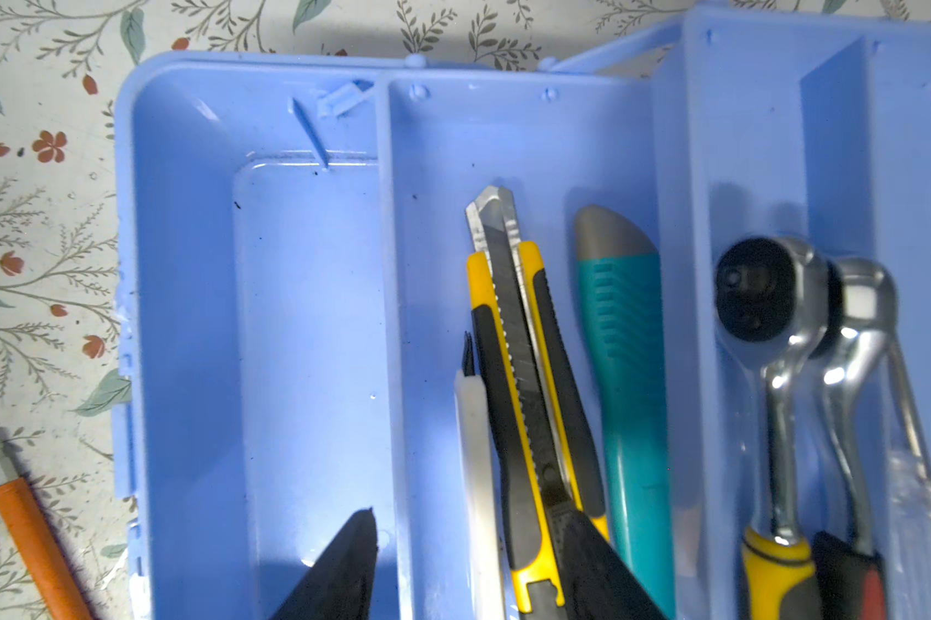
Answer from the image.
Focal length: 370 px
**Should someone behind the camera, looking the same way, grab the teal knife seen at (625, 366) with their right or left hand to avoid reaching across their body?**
right

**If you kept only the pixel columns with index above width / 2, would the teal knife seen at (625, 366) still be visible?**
yes

